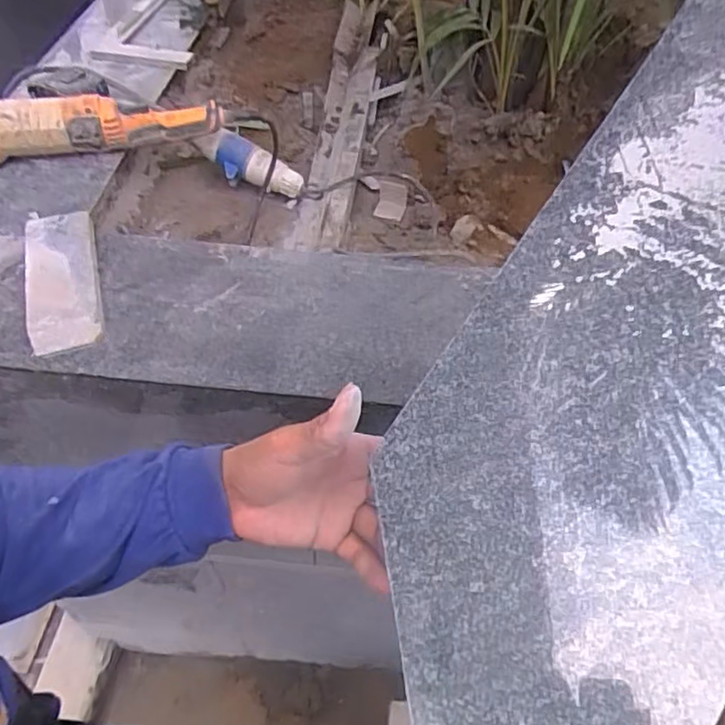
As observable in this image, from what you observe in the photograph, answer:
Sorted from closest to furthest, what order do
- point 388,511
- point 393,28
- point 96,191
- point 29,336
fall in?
point 388,511, point 29,336, point 96,191, point 393,28

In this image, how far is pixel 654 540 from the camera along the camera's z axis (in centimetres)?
30.9

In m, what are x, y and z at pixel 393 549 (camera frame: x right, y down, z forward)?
(0.018, 0.106, 0.351)

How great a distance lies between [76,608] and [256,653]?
0.380 meters

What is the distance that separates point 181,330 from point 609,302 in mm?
443

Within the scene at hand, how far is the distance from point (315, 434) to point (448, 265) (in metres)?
0.399

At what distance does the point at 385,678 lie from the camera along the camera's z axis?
1.303 meters

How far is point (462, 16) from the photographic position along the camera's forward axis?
37.97 inches

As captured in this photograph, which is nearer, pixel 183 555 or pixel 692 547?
pixel 692 547

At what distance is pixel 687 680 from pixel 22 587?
1.338 ft

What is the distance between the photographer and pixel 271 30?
137.7cm

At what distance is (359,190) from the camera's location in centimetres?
98.6

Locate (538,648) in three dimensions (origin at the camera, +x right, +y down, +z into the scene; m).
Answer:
(0.088, 0.142, 0.303)

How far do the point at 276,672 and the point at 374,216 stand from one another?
1002 mm

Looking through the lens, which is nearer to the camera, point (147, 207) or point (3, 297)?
point (3, 297)

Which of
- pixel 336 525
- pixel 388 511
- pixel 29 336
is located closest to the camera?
pixel 388 511

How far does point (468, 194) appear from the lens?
98.5cm

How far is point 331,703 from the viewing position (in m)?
1.286

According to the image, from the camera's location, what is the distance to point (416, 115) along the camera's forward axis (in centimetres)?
102.1

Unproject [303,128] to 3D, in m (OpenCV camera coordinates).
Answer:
(-0.103, -0.406, 1.123)

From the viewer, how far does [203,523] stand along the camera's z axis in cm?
44.3

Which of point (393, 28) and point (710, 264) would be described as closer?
point (710, 264)

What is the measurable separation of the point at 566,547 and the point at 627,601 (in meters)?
0.038
